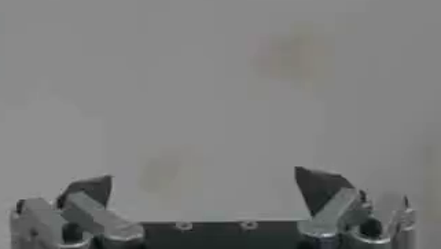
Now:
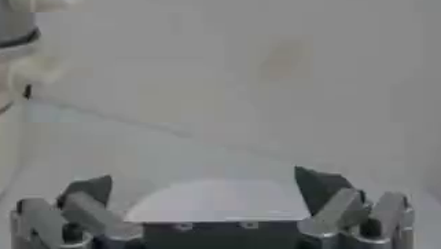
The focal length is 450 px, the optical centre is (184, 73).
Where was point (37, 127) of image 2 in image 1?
out of view
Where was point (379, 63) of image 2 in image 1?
[261, 166]
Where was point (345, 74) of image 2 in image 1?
[228, 181]
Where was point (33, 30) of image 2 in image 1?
out of view
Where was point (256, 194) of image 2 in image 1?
out of view
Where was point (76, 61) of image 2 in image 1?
out of view
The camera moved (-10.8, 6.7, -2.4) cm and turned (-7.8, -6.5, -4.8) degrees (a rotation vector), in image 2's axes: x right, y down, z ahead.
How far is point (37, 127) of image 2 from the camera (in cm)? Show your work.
Same point in image 1: out of view, so can't triangulate
Estimated depth ≈ 58.6 cm
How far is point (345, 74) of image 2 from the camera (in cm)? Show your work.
Same point in image 1: (228, 181)
Lens distortion: small
With the camera's turn undone = (228, 181) rotated by (7.8, 6.5, 4.8) degrees = (272, 125)
Disparity in x = 272 - 345 = -73 px
Pixels from centre = 272 - 184 = 88 px
Depth = (focal length × move right - pixels from centre × move ahead) / disparity = (450 × (-10.8) - 88 × (-2.4)) / (-73) = (-4860 - (-211.2)) / (-73) = -4648.8 / (-73) = 63.7 cm
